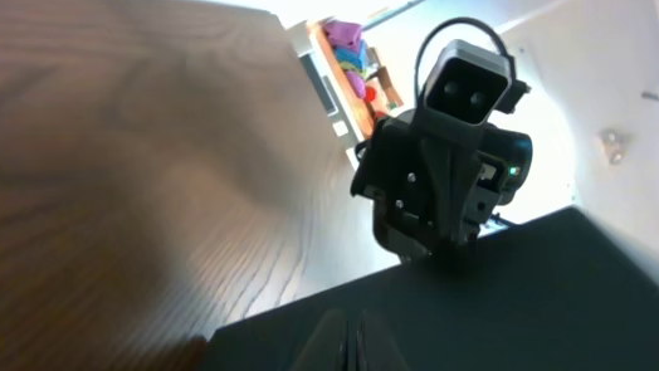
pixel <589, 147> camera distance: 302.7 cm
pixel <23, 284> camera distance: 21.0 cm
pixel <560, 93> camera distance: 297.0 cm
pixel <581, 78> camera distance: 291.5 cm
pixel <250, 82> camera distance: 60.8 cm
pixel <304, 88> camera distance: 89.7 cm
